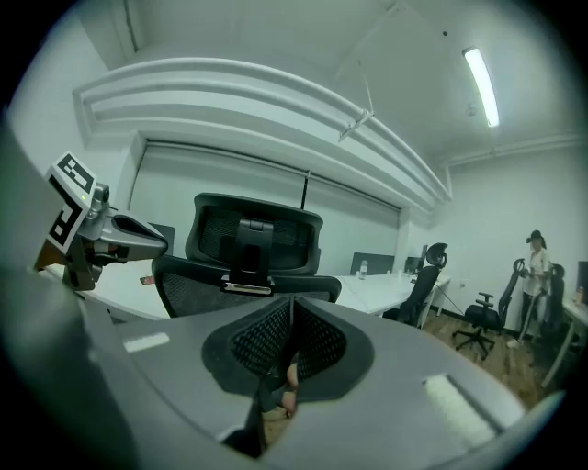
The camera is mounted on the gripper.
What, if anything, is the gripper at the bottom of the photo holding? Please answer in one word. Nothing
The spot at (247, 285) or the spot at (352, 265), which one's closer? the spot at (247, 285)
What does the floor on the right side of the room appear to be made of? Wood or wood-look planks
Tell me how far into the scene the spot at (199, 151) sits, measured from the camera. I need it in meters. 1.04 metres
I'd like to know which is nearer the camera: the office chair near (247, 247) or the spot at (319, 192). the office chair near (247, 247)
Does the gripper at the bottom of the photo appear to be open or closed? The gripper appears to be closed, with its fingertips together.
